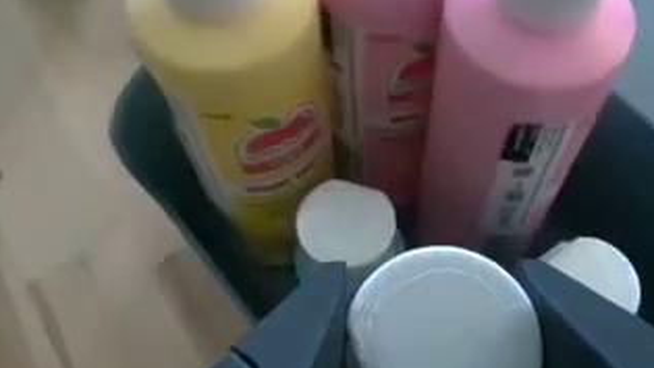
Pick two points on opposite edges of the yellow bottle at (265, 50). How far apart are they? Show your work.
True span ≈ 4.3 cm
Edge pixels: (169, 97), (319, 24)
Span in pixels = sqrt((319 - 169)^2 + (97 - 24)^2) = 167 px
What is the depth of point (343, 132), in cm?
24.2
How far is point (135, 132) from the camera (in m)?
0.227
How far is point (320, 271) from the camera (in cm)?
10.0
